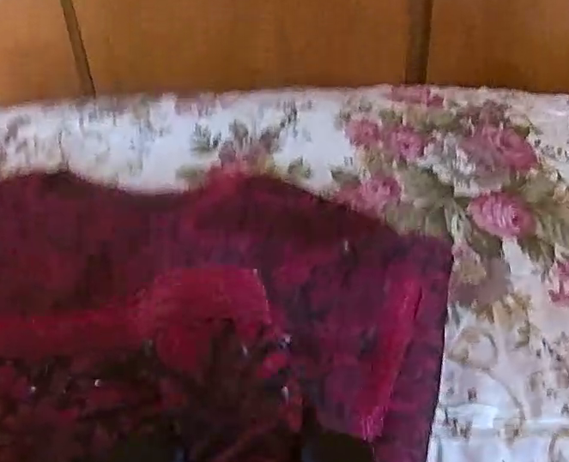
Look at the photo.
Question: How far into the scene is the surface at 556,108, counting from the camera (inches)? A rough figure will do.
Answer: Roughly 21 in

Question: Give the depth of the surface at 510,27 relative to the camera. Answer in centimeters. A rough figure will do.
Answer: Roughly 55 cm

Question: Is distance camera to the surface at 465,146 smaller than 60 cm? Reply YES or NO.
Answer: YES

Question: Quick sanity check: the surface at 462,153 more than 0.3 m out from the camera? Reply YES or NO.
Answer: YES

